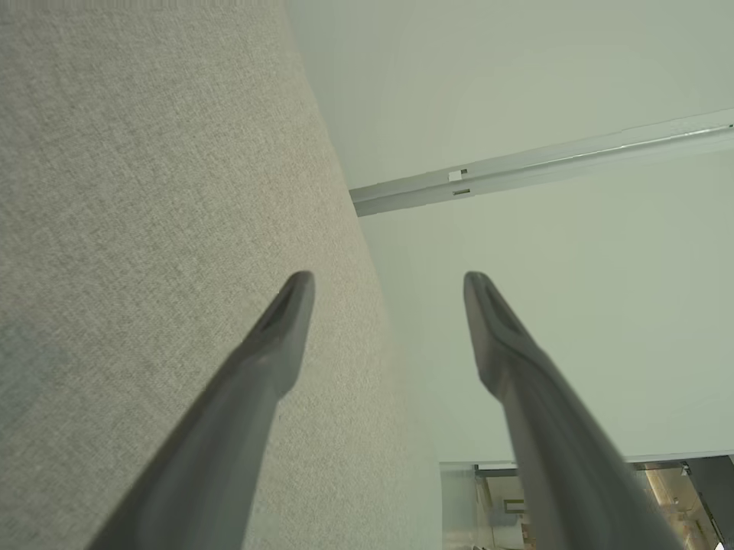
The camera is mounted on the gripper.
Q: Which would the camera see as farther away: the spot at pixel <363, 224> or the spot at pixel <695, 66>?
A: The spot at pixel <363, 224>
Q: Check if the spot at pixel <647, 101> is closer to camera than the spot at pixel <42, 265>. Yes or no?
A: No
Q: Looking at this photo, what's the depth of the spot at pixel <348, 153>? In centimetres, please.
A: About 72.9 cm
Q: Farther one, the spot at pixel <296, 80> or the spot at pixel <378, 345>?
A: The spot at pixel <378, 345>
